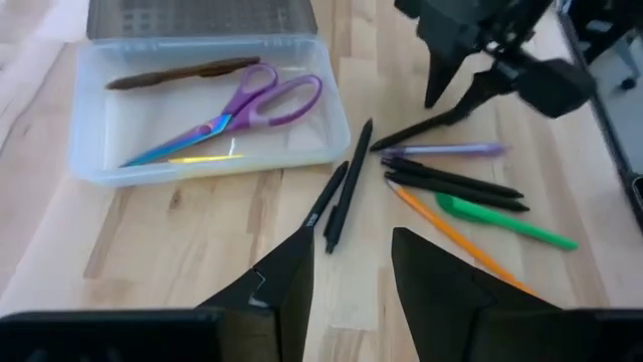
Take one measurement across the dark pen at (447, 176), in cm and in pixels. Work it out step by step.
True size ≈ 13.8 cm
Edge pixels: (382, 160), (522, 195)
Size in pixels = √((522 − 382)² + (195 − 160)²) = 144 px
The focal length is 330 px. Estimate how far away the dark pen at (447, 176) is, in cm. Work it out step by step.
Distance = focal length × true size ÷ size in pixels = 330 × 13.8 ÷ 144 = 31.6 cm
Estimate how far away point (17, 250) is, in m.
0.23
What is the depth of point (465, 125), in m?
0.34
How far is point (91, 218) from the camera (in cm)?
24.6
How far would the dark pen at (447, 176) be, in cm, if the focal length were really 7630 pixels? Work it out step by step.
Distance = focal length × true size ÷ size in pixels = 7630 × 13.8 ÷ 144 = 731.2 cm
